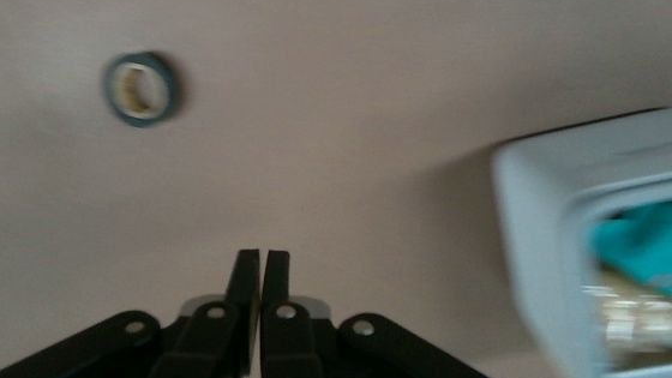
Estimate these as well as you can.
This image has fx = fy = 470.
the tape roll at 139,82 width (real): 2.1 inches
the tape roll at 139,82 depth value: 13.2 inches
